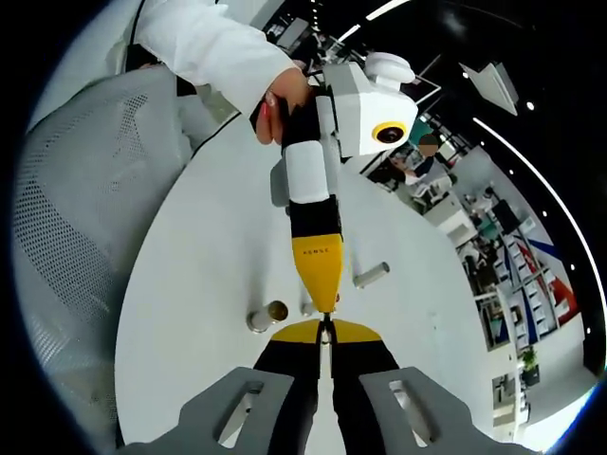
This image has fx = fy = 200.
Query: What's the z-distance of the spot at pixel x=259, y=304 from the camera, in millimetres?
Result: 220 millimetres
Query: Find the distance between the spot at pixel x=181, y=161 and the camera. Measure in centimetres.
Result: 25.1 centimetres
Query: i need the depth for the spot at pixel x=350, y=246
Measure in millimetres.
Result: 381 millimetres
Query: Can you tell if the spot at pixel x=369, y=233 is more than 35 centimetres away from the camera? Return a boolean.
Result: true
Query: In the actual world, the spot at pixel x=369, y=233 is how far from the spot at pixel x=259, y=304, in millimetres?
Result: 310 millimetres
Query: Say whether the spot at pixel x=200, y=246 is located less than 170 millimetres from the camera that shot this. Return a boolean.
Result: false
